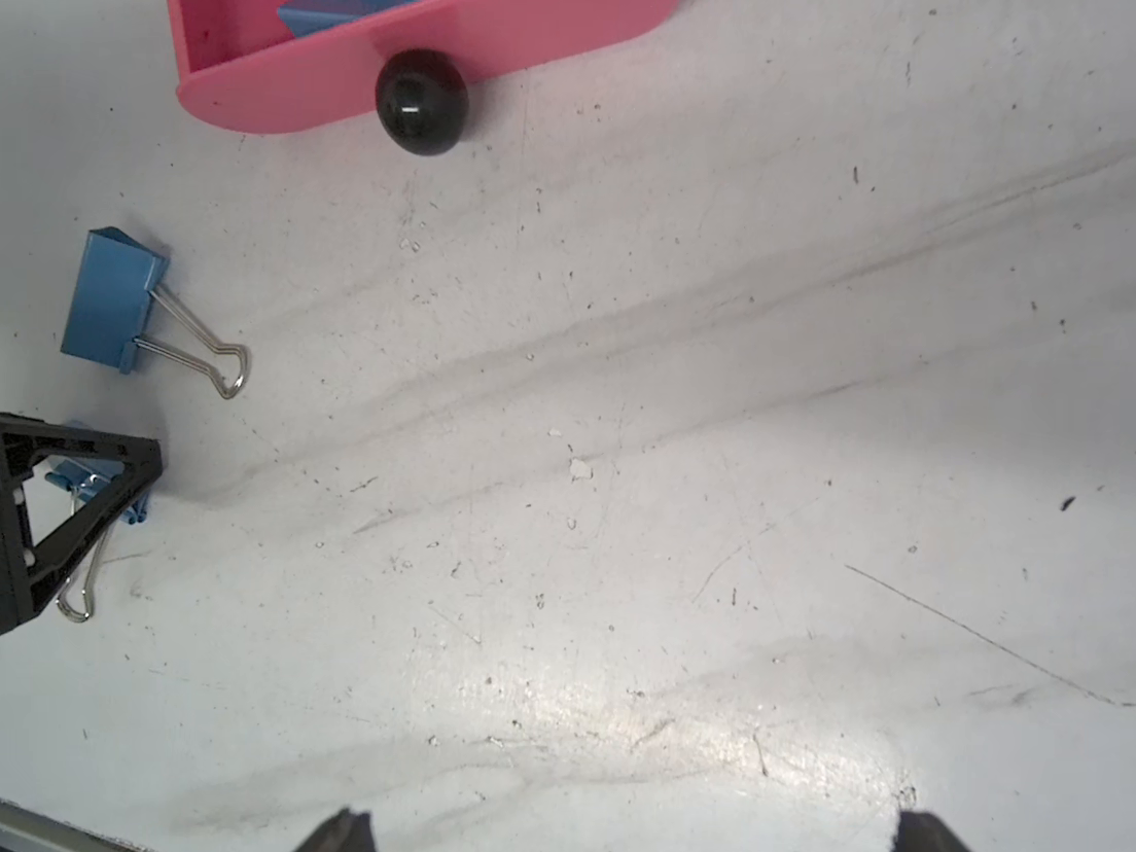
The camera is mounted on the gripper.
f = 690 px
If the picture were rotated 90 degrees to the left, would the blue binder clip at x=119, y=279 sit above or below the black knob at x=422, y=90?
Below.
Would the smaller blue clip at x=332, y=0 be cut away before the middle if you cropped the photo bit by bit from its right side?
No.
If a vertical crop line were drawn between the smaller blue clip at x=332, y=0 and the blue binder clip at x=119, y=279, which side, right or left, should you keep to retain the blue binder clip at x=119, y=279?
Left.
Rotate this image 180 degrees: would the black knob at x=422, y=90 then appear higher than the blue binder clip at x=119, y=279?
No.
